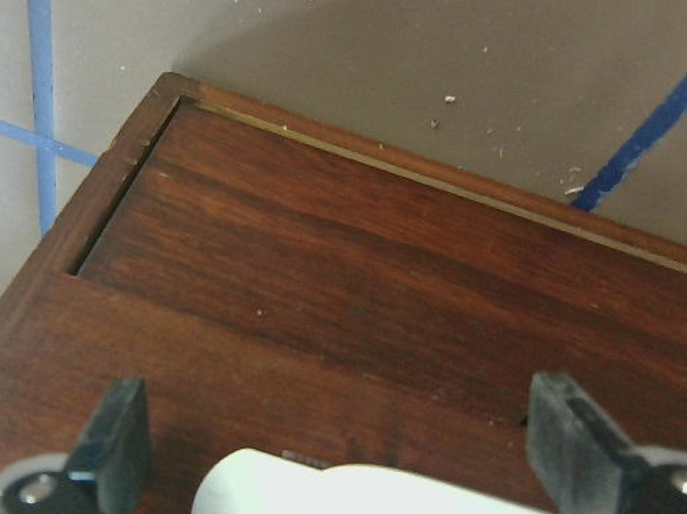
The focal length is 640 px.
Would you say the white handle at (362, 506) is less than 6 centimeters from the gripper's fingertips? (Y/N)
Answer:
Y
